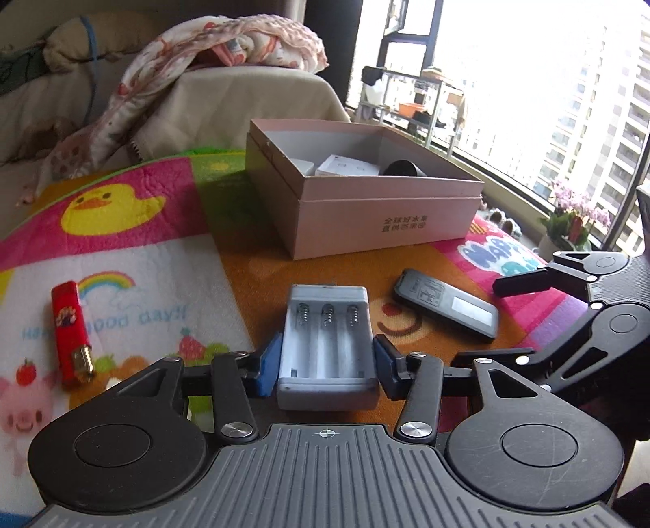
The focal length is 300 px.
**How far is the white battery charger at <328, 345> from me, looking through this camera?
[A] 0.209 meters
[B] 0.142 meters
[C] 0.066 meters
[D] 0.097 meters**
[B]

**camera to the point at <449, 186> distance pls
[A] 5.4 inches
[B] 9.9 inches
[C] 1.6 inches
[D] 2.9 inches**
[B]

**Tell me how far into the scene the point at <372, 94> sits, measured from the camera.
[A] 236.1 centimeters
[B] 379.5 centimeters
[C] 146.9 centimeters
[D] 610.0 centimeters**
[A]

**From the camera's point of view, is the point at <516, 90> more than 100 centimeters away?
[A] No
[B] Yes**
[B]

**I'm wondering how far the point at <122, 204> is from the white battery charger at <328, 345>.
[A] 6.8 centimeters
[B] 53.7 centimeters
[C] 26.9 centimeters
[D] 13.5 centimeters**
[C]

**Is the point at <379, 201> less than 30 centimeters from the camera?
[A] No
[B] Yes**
[B]

